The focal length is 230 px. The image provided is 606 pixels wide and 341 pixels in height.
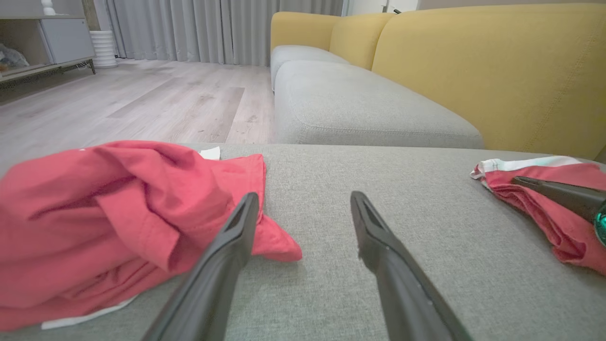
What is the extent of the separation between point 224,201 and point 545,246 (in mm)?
279

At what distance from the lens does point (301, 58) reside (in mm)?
1516

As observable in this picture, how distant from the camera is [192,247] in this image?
0.131 m

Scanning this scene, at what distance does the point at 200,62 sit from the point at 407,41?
9.597 feet

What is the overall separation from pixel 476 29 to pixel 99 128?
172.9cm

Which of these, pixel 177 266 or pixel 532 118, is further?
pixel 532 118

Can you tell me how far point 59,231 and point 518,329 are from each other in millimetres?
267

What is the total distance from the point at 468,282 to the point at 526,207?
5.05 inches

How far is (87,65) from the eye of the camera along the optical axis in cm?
229.4

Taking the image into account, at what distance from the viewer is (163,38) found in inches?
115.62

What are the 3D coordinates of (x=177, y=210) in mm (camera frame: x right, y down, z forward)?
(-67, 16, 122)

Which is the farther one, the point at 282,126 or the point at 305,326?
the point at 282,126

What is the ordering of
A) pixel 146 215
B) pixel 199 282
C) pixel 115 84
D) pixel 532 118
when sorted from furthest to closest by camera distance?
pixel 115 84, pixel 532 118, pixel 146 215, pixel 199 282

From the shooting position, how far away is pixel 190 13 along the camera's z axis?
9.297 feet

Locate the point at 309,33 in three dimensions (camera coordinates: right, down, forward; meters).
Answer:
(0.066, -1.585, 2.455)

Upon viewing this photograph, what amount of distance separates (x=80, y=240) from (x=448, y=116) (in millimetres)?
787

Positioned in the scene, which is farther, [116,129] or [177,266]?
[116,129]

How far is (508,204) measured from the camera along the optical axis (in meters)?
0.249

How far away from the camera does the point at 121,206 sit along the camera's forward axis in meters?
0.113

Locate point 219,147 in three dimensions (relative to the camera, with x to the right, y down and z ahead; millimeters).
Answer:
(-124, -51, 343)

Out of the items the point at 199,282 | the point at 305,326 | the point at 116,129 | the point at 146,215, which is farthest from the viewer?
the point at 116,129

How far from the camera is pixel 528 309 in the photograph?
15.1cm

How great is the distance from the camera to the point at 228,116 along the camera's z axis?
149.0 centimetres
